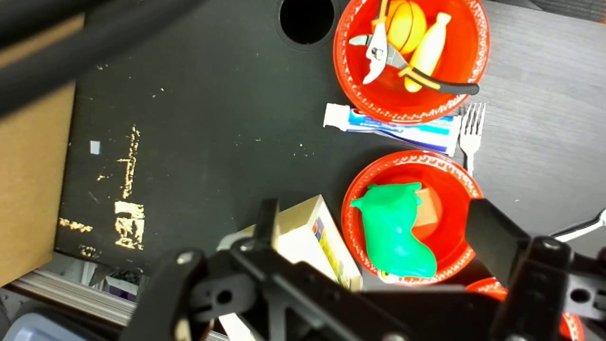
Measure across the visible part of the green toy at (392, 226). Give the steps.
Actual size ≈ 10.7 cm
Edge pixels: (384, 185), (402, 277)
Size in the image = sqrt((402 - 384)^2 + (277 - 185)^2) = 94 px
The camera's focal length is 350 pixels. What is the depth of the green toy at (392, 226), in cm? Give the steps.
Distance = focal length * actual size / size in the image = 350 * 10.7 / 94 = 39.8 cm
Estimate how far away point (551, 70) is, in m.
0.428
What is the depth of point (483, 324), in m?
0.083
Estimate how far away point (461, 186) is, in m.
0.417
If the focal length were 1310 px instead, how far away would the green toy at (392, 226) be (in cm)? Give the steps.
Distance = focal length * actual size / size in the image = 1310 * 10.7 / 94 = 149.1 cm
